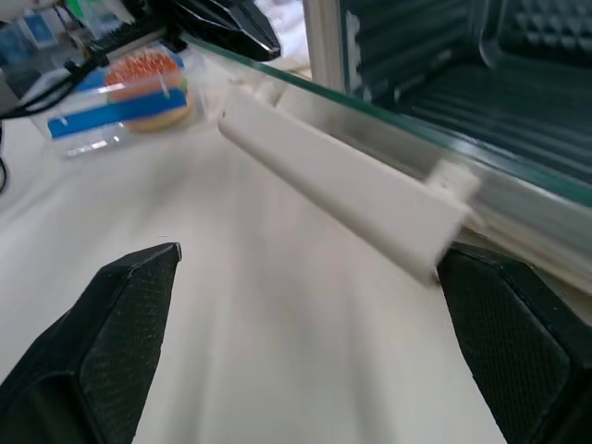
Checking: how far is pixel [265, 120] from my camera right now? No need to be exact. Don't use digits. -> Thirteen centimetres
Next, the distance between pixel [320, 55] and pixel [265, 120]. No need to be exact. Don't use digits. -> Sixteen centimetres
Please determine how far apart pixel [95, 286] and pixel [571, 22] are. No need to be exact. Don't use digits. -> Thirty-nine centimetres
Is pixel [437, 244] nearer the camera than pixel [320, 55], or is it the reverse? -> Pixel [437, 244]
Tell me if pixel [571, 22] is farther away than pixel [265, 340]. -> Yes
